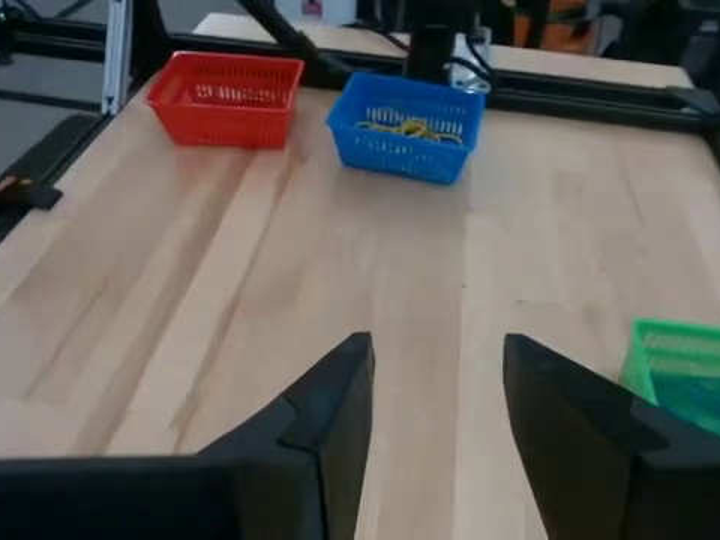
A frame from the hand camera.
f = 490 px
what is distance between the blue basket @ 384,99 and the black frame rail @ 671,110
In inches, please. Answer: The straight-line distance between the blue basket @ 384,99 and the black frame rail @ 671,110 is 14.7 inches.
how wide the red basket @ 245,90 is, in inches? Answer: The real width of the red basket @ 245,90 is roughly 6.3 inches.
